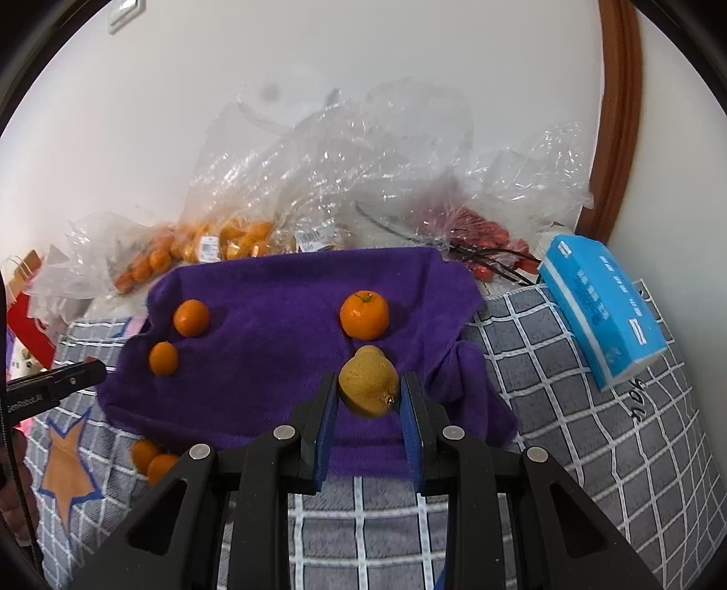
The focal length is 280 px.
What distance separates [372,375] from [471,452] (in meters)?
0.052

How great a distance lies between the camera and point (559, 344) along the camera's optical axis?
0.216 meters

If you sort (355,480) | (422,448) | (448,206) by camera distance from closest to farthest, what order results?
(422,448), (355,480), (448,206)

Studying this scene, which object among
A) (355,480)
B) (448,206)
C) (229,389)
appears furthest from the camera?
(448,206)

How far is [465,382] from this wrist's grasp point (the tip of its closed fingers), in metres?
0.087

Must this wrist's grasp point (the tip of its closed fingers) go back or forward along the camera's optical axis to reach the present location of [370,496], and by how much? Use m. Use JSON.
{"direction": "forward", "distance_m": 0.030}

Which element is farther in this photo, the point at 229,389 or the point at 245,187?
the point at 245,187

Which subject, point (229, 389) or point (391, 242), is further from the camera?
point (391, 242)

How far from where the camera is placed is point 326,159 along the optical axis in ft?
0.892

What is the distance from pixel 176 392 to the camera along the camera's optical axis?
0.707 feet

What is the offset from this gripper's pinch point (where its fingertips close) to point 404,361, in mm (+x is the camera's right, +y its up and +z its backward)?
(28, -7, -101)

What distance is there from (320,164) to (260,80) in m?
0.181

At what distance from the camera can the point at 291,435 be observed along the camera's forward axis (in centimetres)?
7.5

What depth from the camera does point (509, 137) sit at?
328mm

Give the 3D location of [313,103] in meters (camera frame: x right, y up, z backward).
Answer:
(-0.075, 0.280, -0.302)

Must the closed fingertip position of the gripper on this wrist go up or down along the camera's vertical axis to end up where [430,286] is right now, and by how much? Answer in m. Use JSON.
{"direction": "up", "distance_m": 0.058}

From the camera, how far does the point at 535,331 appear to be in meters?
0.236

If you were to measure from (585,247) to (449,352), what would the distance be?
0.188 meters

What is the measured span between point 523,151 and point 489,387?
0.325 meters

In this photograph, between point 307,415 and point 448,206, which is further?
point 448,206

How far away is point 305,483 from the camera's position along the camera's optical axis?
0.064 m

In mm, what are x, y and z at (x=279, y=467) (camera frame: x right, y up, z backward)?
(-24, -42, -63)

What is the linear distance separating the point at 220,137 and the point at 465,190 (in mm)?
328

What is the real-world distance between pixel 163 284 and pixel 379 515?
338mm

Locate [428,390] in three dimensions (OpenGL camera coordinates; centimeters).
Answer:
(4.5, -6.1, -20.1)

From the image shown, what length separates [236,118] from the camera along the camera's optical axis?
23.7 cm

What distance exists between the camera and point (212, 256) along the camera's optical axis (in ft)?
1.120
